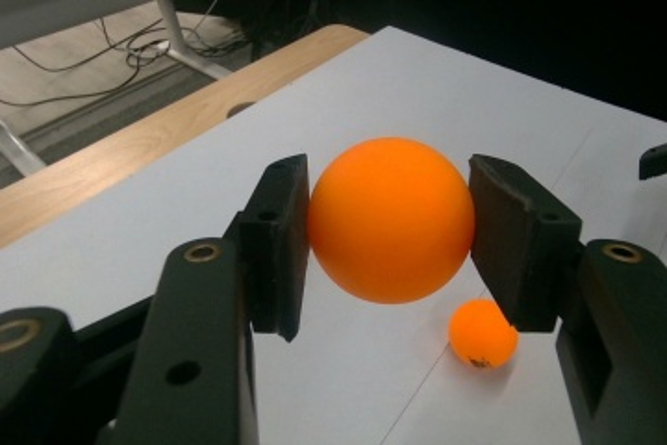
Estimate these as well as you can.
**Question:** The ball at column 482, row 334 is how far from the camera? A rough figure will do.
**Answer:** About 9 inches.

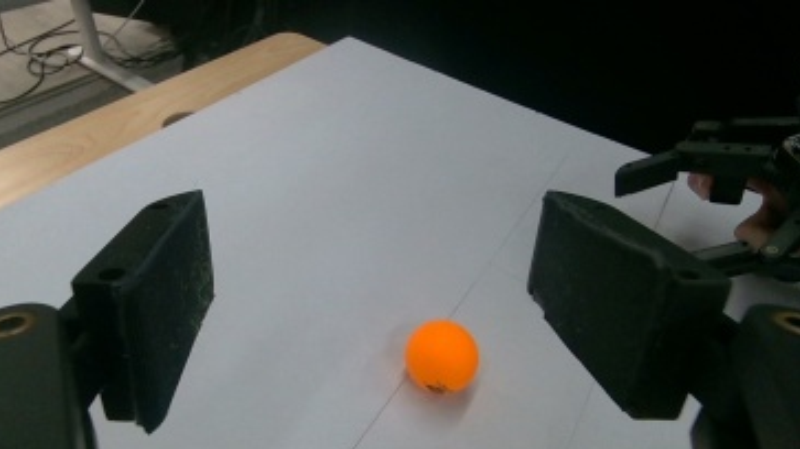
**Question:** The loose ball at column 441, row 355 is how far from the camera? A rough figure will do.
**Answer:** About 10 inches.

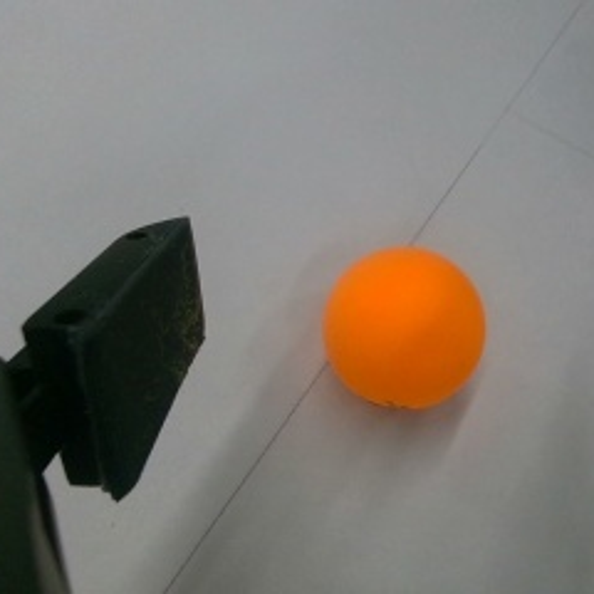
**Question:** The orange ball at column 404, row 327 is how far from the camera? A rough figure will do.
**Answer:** About 5 inches.

